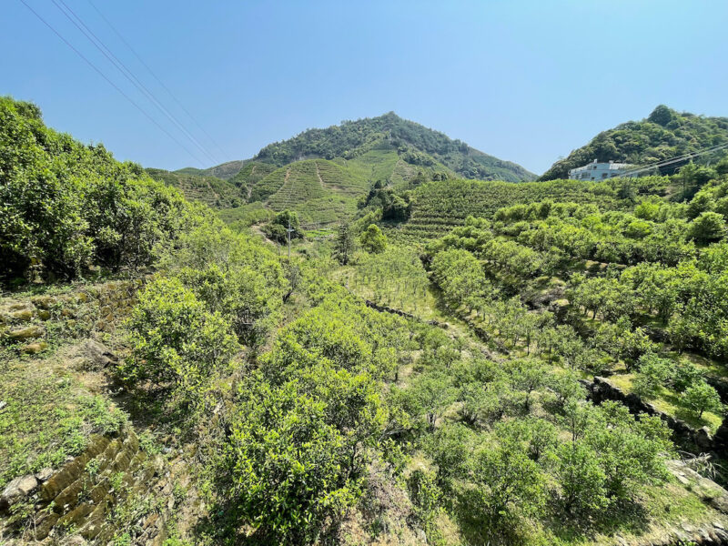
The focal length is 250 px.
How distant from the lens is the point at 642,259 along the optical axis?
32.9 metres

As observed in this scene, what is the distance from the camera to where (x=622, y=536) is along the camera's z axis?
11016 millimetres

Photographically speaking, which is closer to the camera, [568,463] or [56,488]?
[56,488]

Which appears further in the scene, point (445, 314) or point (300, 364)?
point (445, 314)

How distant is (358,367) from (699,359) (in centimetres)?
2720

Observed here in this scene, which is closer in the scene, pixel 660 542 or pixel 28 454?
pixel 28 454

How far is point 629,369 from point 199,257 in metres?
38.5

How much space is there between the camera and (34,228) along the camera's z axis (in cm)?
1170

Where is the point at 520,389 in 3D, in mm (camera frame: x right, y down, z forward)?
(12669, 9419, 20625)

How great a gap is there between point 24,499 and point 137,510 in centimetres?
326

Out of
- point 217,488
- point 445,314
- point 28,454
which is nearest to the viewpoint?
point 28,454

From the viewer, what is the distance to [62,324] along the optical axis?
11242 millimetres

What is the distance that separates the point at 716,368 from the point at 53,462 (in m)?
36.4

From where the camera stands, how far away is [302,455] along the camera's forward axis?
8.59 m

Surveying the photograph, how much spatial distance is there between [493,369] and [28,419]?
25.3 meters

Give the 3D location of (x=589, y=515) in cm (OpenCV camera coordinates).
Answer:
(1057, 1138, 1192)

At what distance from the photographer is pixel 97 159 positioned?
71.9ft

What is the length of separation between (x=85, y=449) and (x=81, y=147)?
26.9 metres

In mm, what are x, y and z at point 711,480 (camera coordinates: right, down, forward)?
(17774, 10599, 13008)

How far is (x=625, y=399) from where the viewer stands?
19.0 metres

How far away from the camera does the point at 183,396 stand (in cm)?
1118

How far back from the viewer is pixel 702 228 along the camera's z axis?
30.8 meters

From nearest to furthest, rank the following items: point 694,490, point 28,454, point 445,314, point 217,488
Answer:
point 28,454 → point 217,488 → point 694,490 → point 445,314
